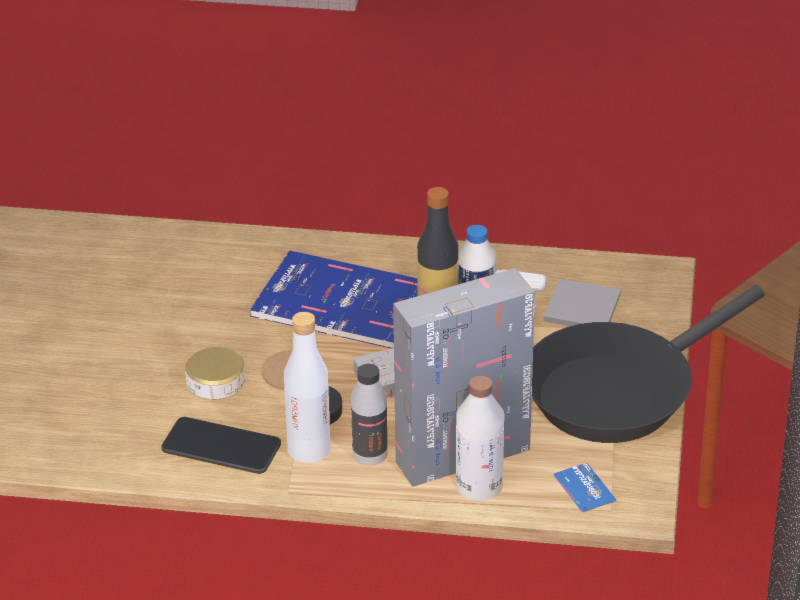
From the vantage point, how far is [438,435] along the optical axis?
3418 mm

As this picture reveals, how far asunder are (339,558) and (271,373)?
1103mm

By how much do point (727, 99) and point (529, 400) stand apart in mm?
2564

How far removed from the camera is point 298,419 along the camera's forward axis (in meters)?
3.451

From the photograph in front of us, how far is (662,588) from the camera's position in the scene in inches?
181.47

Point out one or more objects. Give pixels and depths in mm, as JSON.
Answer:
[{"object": "tile", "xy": [581, 303], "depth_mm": 3757}, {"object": "box", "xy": [455, 355], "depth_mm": 3345}]

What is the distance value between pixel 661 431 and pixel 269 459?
0.552 m

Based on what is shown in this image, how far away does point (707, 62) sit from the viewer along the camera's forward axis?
6003mm

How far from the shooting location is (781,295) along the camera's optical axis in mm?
4544

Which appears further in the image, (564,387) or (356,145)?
(356,145)

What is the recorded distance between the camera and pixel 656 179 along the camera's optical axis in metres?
5.626

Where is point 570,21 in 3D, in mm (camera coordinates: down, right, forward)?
(-679, 416, 6153)

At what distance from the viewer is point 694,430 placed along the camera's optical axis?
4.954m

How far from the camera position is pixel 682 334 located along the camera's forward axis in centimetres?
363.5

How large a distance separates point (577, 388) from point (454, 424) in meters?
0.267

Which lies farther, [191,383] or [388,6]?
[388,6]

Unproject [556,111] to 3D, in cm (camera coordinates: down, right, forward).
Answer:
(-43.7, 36.3, 584.4)

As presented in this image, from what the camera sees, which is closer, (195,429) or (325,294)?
(195,429)
